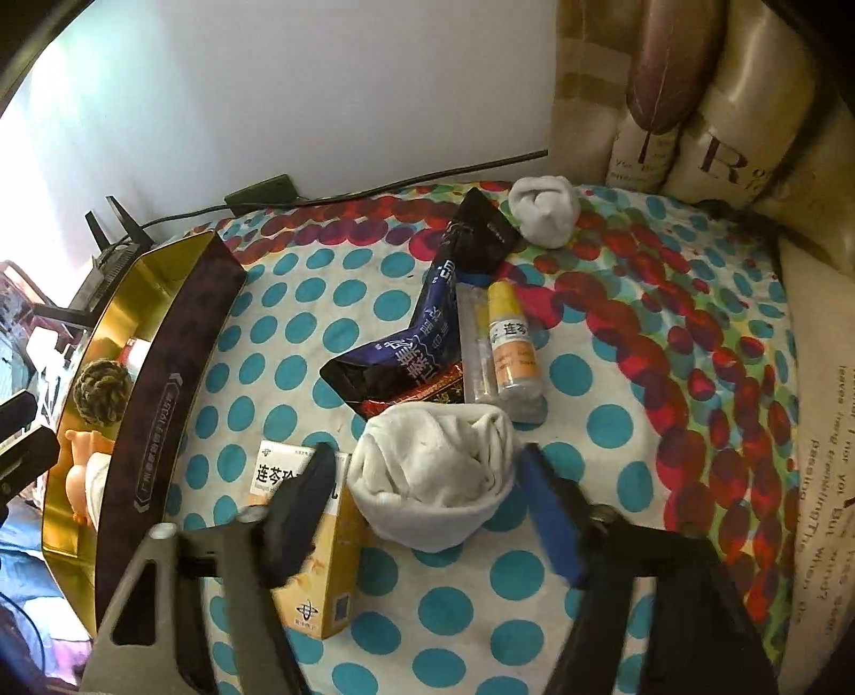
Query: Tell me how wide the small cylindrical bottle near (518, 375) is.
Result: approx. 1.9 cm
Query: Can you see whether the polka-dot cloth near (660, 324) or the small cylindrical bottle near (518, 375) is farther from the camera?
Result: the polka-dot cloth
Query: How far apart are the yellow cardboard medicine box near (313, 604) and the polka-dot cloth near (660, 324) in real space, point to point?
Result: approx. 22.9 cm
